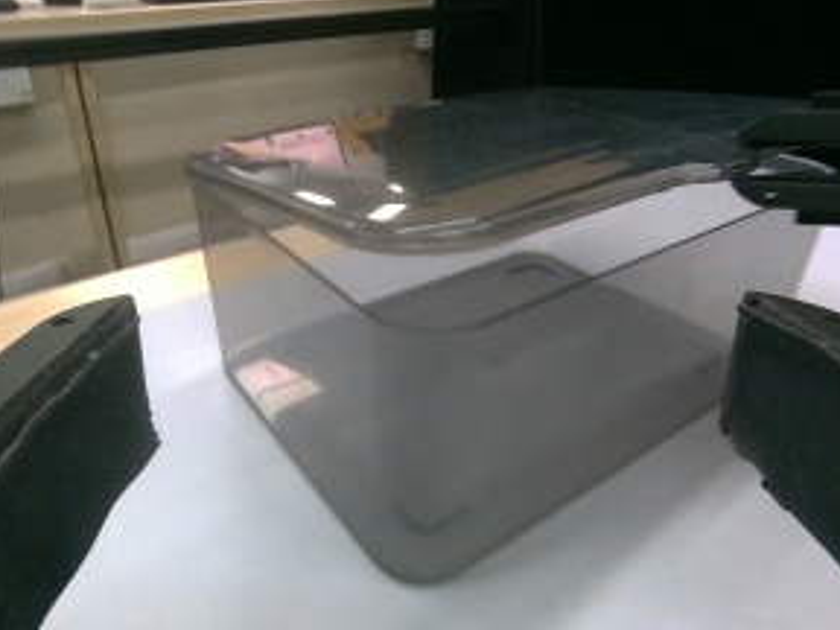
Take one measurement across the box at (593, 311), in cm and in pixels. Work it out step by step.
Physical span ≈ 24.4 cm
Endpoints: (231, 375), (797, 276)
Apparent span = √((797 - 231)² + (375 - 276)²) = 575 px
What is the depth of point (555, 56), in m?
1.419
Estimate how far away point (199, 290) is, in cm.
39.5
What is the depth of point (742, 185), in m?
0.191
